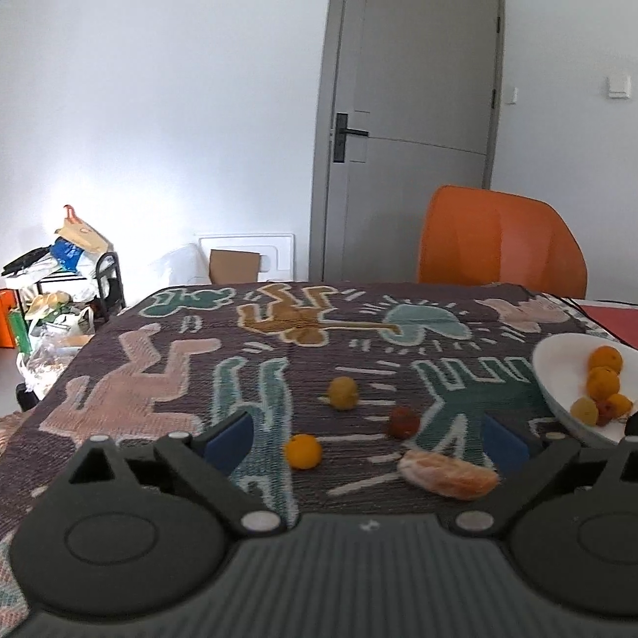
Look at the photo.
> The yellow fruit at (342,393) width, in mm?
25 millimetres
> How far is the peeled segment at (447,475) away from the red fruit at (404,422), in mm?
59 millimetres
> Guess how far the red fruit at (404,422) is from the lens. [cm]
26.6 centimetres
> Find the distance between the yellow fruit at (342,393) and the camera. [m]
0.287 metres
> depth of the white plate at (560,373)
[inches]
13.2 inches
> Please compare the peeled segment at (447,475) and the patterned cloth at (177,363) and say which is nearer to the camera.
the peeled segment
